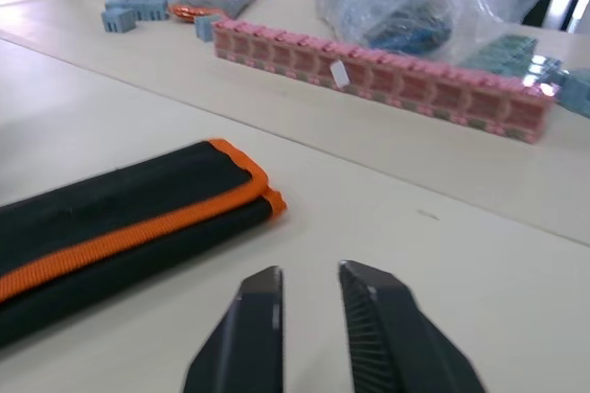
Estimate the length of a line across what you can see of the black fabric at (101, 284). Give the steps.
Physical span ≈ 1.4 cm
Opposite edges: (92, 265), (107, 296)
Apparent span = √((107 − 92)² + (296 − 265)²) = 34 px
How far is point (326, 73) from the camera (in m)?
0.347
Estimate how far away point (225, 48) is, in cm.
40.6
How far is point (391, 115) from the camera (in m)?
0.316
